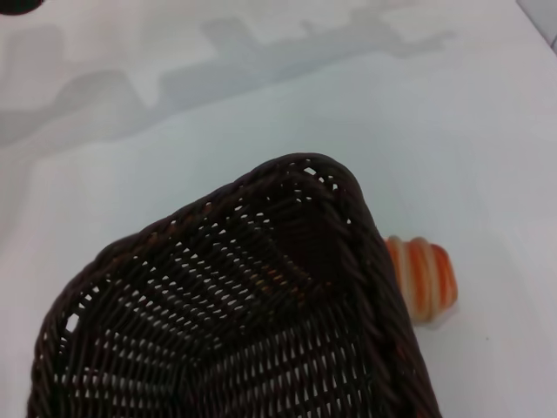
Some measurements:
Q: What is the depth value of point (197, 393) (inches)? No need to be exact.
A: Approximately 16 inches.
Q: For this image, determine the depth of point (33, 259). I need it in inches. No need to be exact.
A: About 19 inches.
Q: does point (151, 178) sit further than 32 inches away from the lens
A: nope
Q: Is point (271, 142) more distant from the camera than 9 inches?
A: yep
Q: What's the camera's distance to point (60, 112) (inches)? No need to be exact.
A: Point (60, 112) sits about 23 inches away.
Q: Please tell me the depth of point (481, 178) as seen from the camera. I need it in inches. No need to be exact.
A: 20 inches, roughly.
